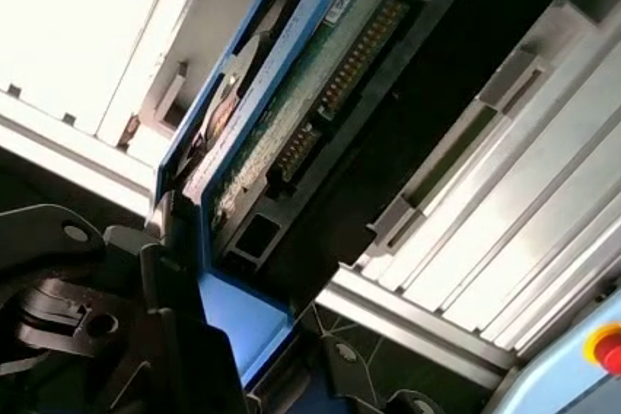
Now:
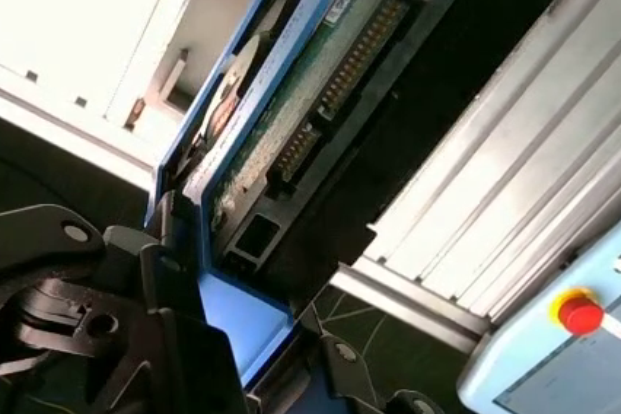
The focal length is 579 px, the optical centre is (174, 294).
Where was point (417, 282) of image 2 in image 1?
[438, 313]
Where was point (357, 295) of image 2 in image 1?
[374, 327]
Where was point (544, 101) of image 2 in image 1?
[583, 119]
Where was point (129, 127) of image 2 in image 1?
[122, 147]
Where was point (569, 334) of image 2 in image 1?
[605, 372]
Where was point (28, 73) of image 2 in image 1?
[10, 87]
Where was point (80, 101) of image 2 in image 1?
[69, 118]
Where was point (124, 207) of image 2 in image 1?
[122, 217]
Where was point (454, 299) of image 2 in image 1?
[477, 332]
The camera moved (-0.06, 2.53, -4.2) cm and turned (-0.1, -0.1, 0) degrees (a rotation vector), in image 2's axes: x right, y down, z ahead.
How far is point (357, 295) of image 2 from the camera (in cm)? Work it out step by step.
Same point in image 1: (374, 327)
Lens distortion: small
Without the rotation = (374, 327) rotated by (0.1, 0.1, 0) degrees = (375, 326)
Shift in y = 326 - 295 = 31 px
Pixels from centre = 326 - 294 = 32 px
Depth = (focal length · move down - pixels from centre · move ahead) / shift = (579 · 2.53 - 32 · (-4.2)) / 31 = (1464.87 - (-134.4)) / 31 = 1599.27 / 31 = 51.6 cm
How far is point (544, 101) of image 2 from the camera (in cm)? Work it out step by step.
Same point in image 1: (583, 119)
Lens distortion: small
Without the rotation = (583, 119) rotated by (0.1, 0.1, 0) degrees = (585, 118)
Shift in x = 585 - 544 = 41 px
Pixels from centre = 585 - 174 = 411 px
Depth = (focal length · move right - pixels from centre · move ahead) / shift = (579 · (-0.06) - 411 · (-4.2)) / 41 = (-34.74 - (-1726.2)) / 41 = 1691.46 / 41 = 41.3 cm
